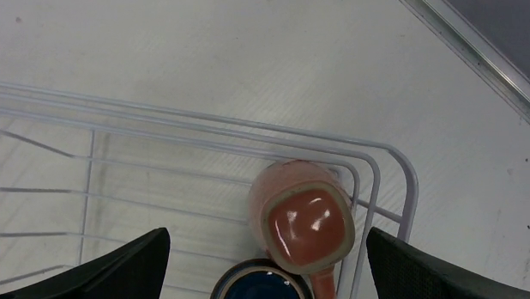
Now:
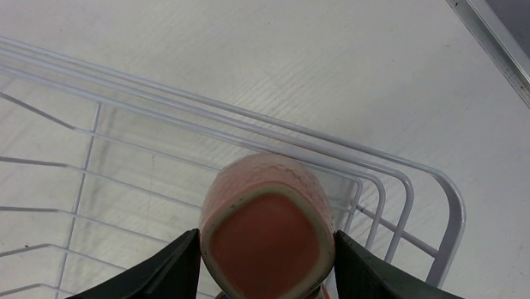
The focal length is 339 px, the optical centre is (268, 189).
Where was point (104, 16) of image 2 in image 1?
[88, 52]
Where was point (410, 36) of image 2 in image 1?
[367, 31]
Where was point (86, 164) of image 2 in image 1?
[87, 187]
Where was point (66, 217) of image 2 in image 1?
[75, 239]
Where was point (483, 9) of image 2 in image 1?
out of view
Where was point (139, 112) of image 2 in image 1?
[130, 133]
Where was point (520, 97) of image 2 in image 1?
[476, 73]
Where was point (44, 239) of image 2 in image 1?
[57, 262]
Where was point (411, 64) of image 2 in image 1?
[371, 57]
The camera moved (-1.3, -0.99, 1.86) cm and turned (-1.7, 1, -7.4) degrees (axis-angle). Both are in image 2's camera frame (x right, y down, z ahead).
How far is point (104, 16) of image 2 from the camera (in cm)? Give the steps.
Same point in image 1: (88, 52)
Lens distortion: small
With the camera's turn undone = (88, 52) rotated by (1.7, -1, 7.4) degrees = (98, 16)
Parallax in x = 98 − 104 = -6 px, too small to triangulate
Depth ≈ 24.3 cm
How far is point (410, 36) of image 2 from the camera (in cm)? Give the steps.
Same point in image 1: (367, 31)
Lens distortion: small
With the camera's turn undone = (367, 31) rotated by (1.7, -1, 7.4) degrees = (382, 33)
Parallax in x = 382 − 410 = -28 px
Pixels from centre = 382 − 268 = 114 px
Depth = (focal length × move right − pixels from centre × move ahead) ÷ parallax = (339 × (-1.3) − 114 × 1.86) ÷ (-28) = (-440.7 − 212.04) ÷ (-28) = -652.74 ÷ (-28) = 23.3 cm
